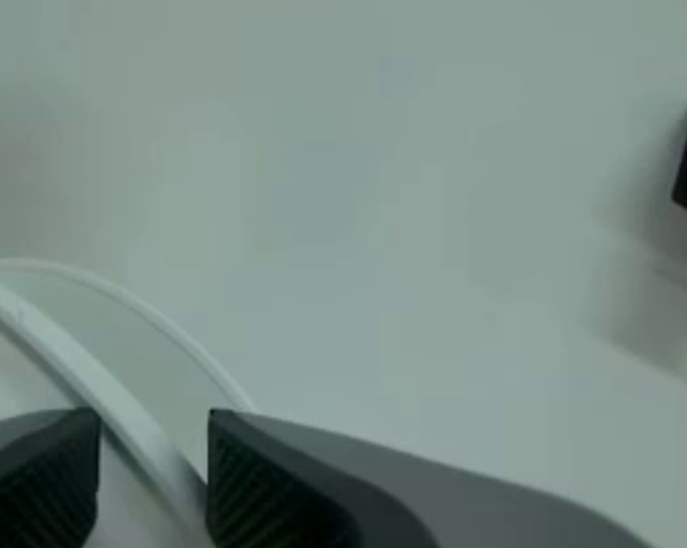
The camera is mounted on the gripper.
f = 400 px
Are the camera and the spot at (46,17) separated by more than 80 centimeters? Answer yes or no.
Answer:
no
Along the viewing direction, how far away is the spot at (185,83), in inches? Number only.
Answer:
15.5
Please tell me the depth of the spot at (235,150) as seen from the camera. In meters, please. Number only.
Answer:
0.405
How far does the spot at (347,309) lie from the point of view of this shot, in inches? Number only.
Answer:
16.8
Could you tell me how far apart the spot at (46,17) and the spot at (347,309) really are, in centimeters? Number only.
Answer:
56.3
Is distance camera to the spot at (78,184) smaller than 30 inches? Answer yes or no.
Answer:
yes
